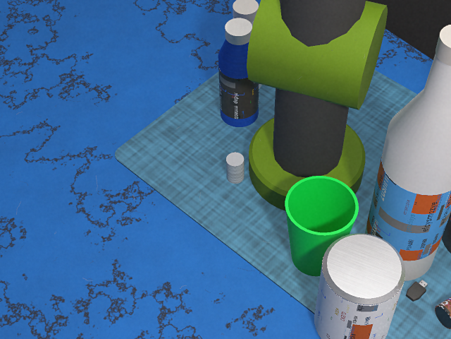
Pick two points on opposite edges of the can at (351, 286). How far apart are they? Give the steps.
Physical size ≈ 7.3 cm
Opposite edges: (319, 282), (400, 294)
Size in pixels = √((400 − 319)² + (294 − 282)²) = 82 px
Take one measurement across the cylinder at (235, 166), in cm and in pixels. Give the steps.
Physical size ≈ 3.6 cm
Opposite edges: (235, 152), (235, 183)
Size in pixels = 183 − 152 = 31 px
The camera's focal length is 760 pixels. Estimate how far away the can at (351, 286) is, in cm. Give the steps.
Depth = focal length × physical size / size in pixels = 760 × 7.3 / 82 = 67.7 cm
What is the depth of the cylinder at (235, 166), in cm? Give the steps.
Depth = focal length × physical size / size in pixels = 760 × 3.6 / 31 = 88.3 cm
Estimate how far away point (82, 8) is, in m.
1.079
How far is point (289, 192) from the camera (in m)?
0.748
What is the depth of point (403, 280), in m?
0.669
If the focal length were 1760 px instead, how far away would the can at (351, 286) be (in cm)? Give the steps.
Depth = focal length × physical size / size in pixels = 1760 × 7.3 / 82 = 156.7 cm
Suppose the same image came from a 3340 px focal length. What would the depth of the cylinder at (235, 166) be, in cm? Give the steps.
Depth = focal length × physical size / size in pixels = 3340 × 3.6 / 31 = 387.9 cm
